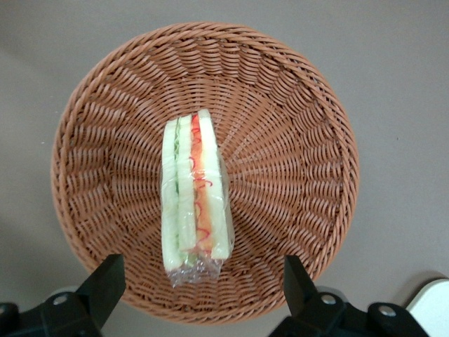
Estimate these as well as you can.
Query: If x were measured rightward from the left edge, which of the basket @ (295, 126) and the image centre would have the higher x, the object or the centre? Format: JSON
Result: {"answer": "the object"}
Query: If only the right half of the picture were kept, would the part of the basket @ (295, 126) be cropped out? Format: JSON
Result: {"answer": "no"}
